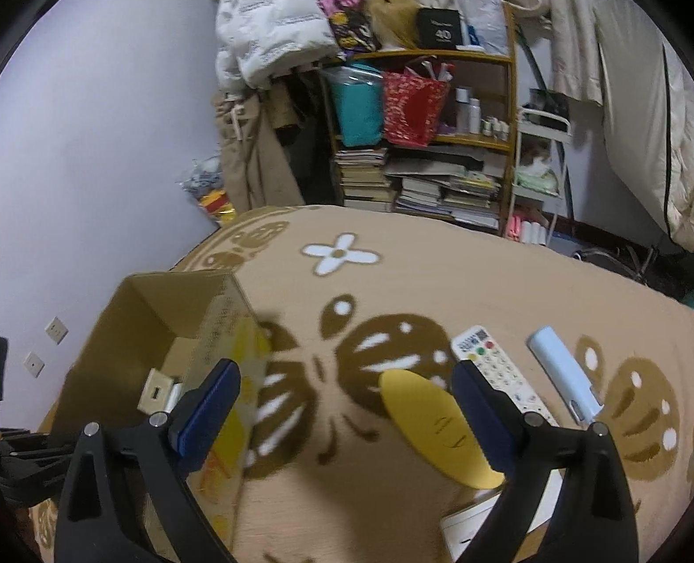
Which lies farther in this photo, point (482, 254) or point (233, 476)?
point (482, 254)

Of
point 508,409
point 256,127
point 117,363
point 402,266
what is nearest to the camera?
point 508,409

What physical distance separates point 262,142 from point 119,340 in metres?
0.961

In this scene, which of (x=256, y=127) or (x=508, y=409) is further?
(x=256, y=127)

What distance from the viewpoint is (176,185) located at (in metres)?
0.979

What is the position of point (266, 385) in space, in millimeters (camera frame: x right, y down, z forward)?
(-77, 100, 239)

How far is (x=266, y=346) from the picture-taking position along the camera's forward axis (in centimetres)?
25.4

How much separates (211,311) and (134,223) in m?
1.095

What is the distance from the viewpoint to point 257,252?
41.5 cm

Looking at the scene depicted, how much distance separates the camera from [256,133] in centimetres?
90.1

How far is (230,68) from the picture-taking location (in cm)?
63.3

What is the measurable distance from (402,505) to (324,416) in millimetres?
103

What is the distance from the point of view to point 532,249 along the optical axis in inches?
13.38

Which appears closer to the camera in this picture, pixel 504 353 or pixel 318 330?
pixel 504 353

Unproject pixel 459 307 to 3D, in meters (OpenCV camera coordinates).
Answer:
(0.122, 0.028, 0.278)

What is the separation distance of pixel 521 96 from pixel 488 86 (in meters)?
0.147

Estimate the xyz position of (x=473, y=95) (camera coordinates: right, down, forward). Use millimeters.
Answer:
(494, -729, 791)

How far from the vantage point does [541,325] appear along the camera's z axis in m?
0.243

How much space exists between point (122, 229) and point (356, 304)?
3.595 feet

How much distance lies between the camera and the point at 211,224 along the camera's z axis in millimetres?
1218

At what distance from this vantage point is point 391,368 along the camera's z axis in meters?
0.239

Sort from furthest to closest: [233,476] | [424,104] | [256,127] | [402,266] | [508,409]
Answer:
[256,127]
[424,104]
[402,266]
[233,476]
[508,409]

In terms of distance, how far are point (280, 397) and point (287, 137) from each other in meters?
1.070
